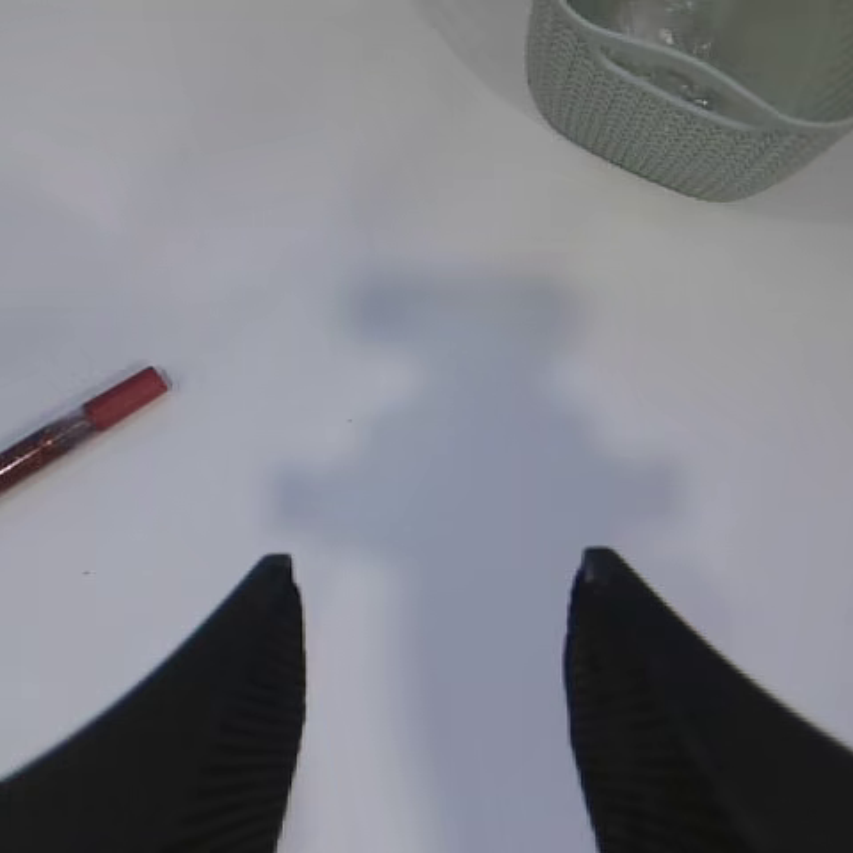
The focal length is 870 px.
Query: To get the tool pointing straight at the basket at (798, 70), which way do I go and by how much? No need to be exact.
Result: 19 centimetres to the right and 4 centimetres up
Query: How far forward is the basket at (798, 70), measured from the fingertips along where the gripper points? No need to be exact.
Result: Approximately 36 centimetres
